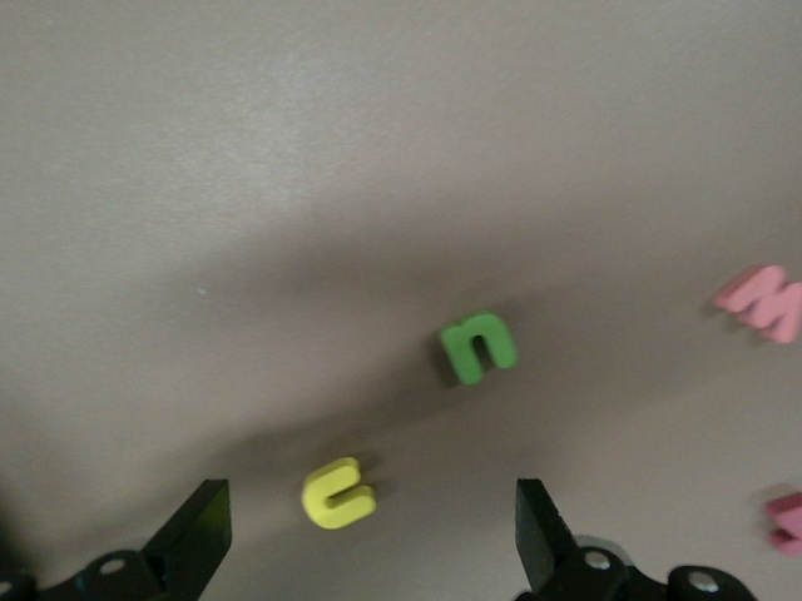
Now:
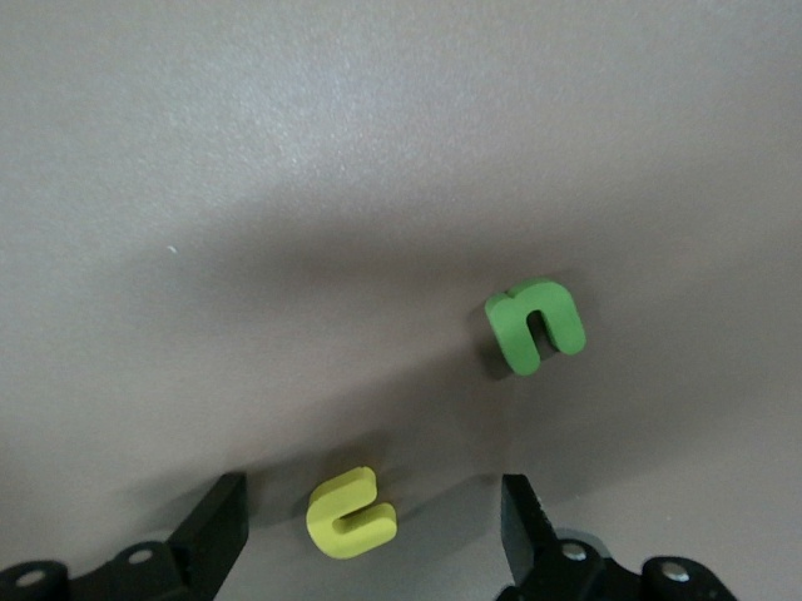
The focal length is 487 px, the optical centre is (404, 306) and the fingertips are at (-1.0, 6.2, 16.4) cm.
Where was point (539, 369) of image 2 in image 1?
[482, 380]
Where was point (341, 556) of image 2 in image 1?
[330, 526]
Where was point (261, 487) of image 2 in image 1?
[260, 466]
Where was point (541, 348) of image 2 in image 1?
[484, 363]
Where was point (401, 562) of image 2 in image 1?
[379, 532]
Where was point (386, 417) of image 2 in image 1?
[365, 416]
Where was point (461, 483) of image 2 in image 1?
[426, 469]
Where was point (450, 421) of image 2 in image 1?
[415, 419]
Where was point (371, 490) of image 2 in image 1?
[354, 475]
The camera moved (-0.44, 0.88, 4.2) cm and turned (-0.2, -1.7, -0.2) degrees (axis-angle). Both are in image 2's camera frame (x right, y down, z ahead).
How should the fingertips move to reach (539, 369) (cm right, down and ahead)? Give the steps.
In image 1: (482, 380)
Lens distortion: small
With the camera's turn undone = (482, 380) rotated by (0.2, 1.7, 0.2) degrees = (497, 379)
Shift in x = 497 − 539 = -42 px
Pixels from centre = 497 − 404 = 93 px
Depth = (focal length × move right − pixels from centre × move ahead) ÷ shift = (487 × (-0.44) − 93 × 4.2) ÷ (-42) = (-214.28 − 390.6) ÷ (-42) = -604.88 ÷ (-42) = 14.4 cm
Right of the camera = (x − centre x) × depth ÷ focal length = (539 − 404) × 14.4 ÷ 487 = 4.0 cm
Down from the camera = (y − centre y) × depth ÷ focal length = (369 − 306) × 14.4 ÷ 487 = 1.9 cm
From the fingertips = (right, down, depth) − fingertips = (4.0, 1.9, 14.4) − (-1.0, 6.2, 16.4) = (5.0, -4.3, -2.0) cm
Would closing now pinch that exact spot? no
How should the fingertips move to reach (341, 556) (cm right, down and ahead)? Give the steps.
In image 1: (330, 526)
Lens distortion: small
With the camera's turn undone = (330, 526) rotated by (0.2, 1.7, 0.2) degrees = (344, 523)
Shift in y = 523 − 556 = -33 px
Pixels from centre = 523 − 306 = 217 px
Depth = (focal length × move down − pixels from centre × move ahead) ÷ shift = (487 × 0.88 − 217 × 4.2) ÷ (-33) = (428.56 − 911.4) ÷ (-33) = -482.84 ÷ (-33) = 14.6 cm
Right of the camera = (x − centre x) × depth ÷ focal length = (341 − 404) × 14.6 ÷ 487 = -1.9 cm
Down from the camera = (y − centre y) × depth ÷ focal length = (556 − 306) × 14.6 ÷ 487 = 7.5 cm
From the fingertips = (right, down, depth) − fingertips = (-1.9, 7.5, 14.6) − (-1.0, 6.2, 16.4) = (-0.9, 1.3, -1.8) cm
Would closing now pinch that exact spot? maybe
